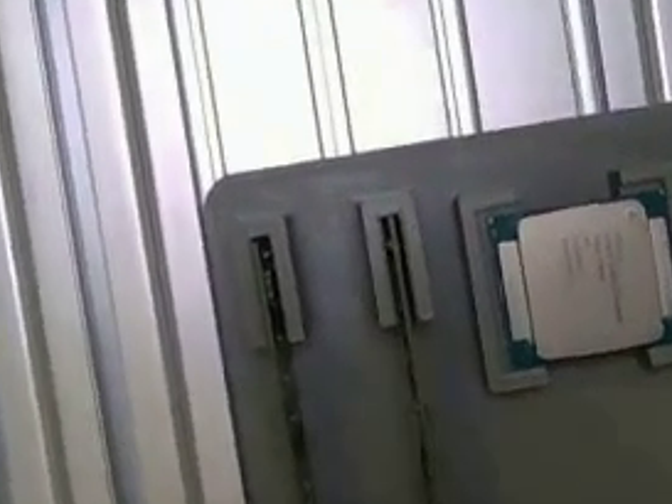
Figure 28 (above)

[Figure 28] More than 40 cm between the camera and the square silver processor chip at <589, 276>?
No

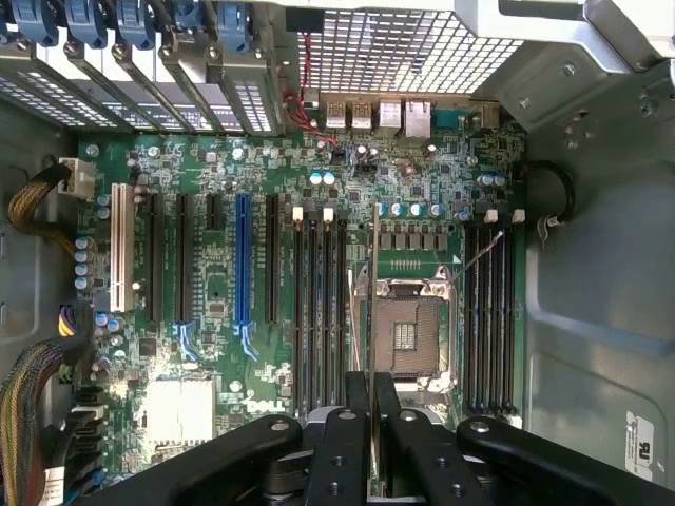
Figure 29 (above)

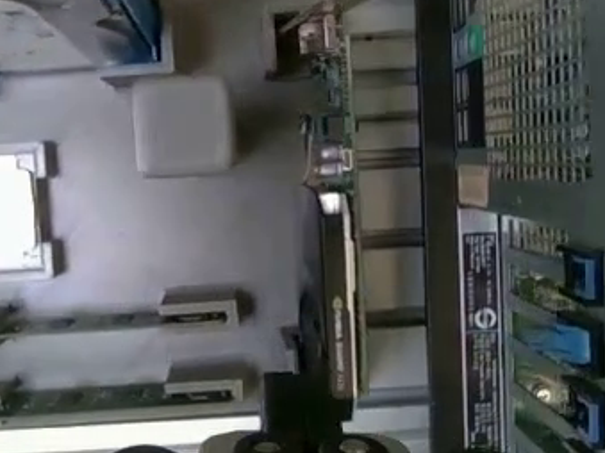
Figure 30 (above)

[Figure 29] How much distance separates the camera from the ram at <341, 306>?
29.5 cm

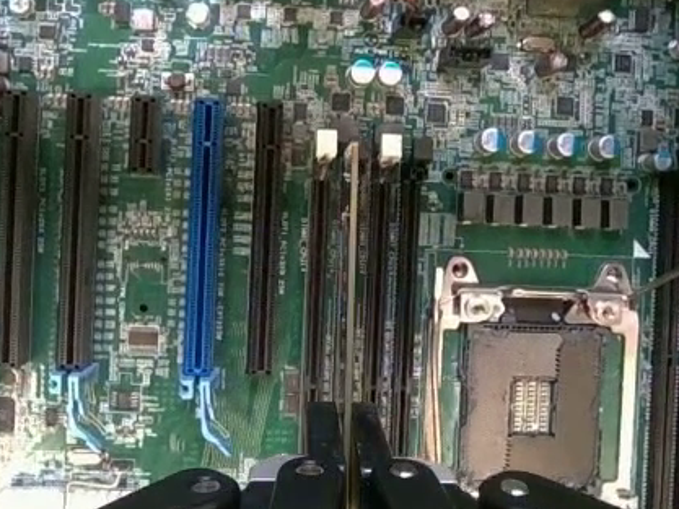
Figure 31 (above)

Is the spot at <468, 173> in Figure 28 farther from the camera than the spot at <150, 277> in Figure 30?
No

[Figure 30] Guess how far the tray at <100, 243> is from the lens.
33.2 cm

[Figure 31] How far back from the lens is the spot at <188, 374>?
20.6 cm

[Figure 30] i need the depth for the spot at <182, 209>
33.3 cm

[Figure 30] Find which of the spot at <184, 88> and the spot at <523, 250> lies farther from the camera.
The spot at <523, 250>

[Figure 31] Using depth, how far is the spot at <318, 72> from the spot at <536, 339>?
11.9 cm

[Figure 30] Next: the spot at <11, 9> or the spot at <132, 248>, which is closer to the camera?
The spot at <11, 9>

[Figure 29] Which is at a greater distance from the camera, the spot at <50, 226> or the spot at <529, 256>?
The spot at <529, 256>

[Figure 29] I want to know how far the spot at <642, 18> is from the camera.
16.1 cm

